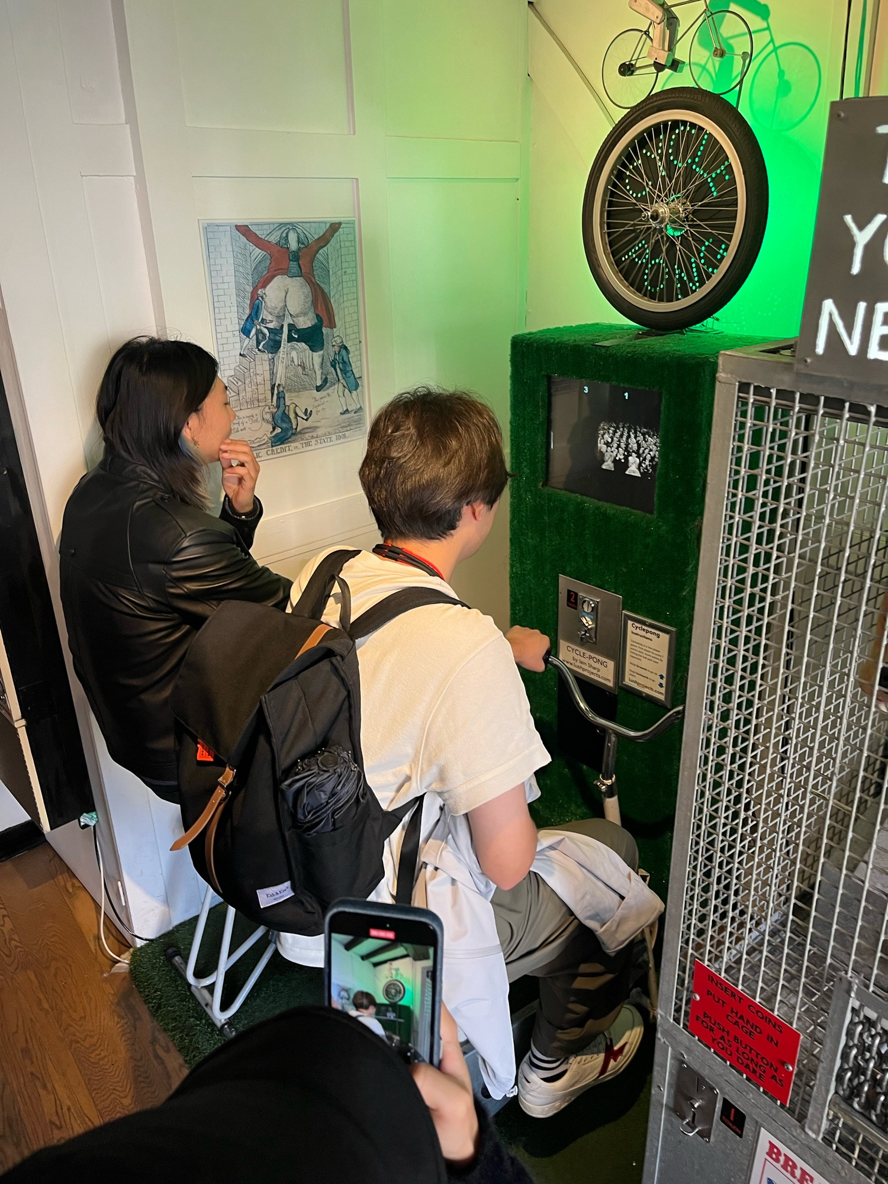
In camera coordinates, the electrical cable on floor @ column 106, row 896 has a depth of 243 cm.
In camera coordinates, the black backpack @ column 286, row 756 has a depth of 144 cm.
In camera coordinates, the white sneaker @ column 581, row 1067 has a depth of 193 cm.
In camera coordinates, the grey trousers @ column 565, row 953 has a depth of 181 cm.
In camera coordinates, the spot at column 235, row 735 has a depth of 149 cm.
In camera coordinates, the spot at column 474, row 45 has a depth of 230 cm.
